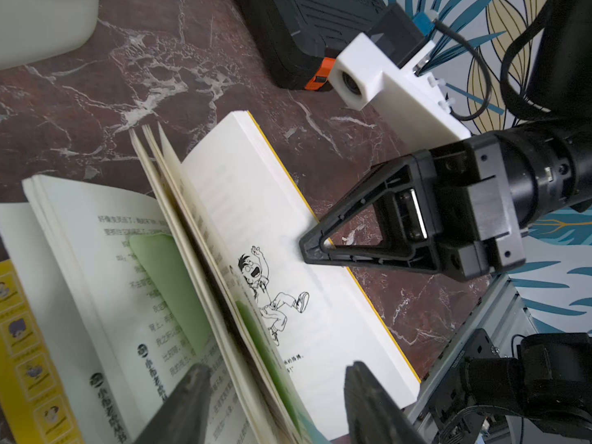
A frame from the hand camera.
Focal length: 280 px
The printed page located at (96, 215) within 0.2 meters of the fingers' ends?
yes
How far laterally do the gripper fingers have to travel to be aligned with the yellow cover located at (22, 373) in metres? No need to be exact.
left 0.16 meters
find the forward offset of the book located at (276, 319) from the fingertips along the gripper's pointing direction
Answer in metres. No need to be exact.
0.08 meters
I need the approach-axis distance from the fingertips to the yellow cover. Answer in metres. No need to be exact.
0.05 meters
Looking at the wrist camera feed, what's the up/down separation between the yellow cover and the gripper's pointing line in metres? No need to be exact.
down 0.07 meters
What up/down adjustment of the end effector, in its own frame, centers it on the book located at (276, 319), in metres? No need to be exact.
down 0.05 meters
